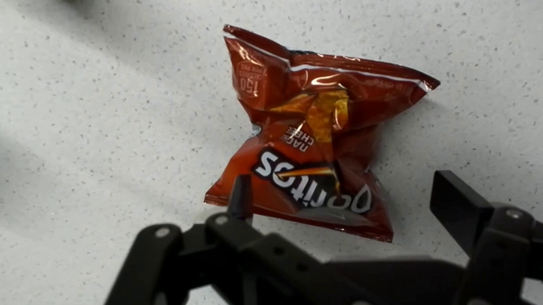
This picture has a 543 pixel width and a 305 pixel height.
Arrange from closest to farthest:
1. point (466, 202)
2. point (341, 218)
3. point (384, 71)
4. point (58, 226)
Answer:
1. point (466, 202)
2. point (384, 71)
3. point (341, 218)
4. point (58, 226)

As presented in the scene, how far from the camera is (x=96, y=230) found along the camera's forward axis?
1.042ft

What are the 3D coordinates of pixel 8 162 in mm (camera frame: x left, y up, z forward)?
(235, -9, 304)

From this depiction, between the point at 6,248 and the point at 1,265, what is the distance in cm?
2.5

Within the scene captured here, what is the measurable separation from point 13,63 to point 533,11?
0.38m

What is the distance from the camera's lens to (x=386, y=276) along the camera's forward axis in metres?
0.09

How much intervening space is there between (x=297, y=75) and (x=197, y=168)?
0.13 metres

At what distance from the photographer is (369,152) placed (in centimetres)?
22.3

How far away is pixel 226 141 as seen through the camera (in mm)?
269

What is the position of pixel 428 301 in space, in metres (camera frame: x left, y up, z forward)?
(-0.037, -0.035, 0.078)

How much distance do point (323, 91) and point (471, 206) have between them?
94mm

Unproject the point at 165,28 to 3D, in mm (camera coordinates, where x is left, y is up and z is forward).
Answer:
(78, 91, 246)

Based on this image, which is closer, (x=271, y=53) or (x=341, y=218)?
(x=271, y=53)

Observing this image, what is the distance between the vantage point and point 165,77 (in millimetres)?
258

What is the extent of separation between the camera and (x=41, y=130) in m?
0.29

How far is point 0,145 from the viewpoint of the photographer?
0.30 meters

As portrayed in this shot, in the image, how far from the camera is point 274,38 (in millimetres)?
237

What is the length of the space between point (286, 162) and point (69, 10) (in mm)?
200

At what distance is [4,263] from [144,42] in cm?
27.9

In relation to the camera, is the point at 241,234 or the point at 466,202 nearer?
the point at 241,234

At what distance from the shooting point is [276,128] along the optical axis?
0.21 m

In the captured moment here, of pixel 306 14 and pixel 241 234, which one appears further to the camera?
pixel 306 14

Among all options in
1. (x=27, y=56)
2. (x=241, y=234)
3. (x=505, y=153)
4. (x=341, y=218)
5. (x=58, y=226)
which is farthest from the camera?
(x=58, y=226)
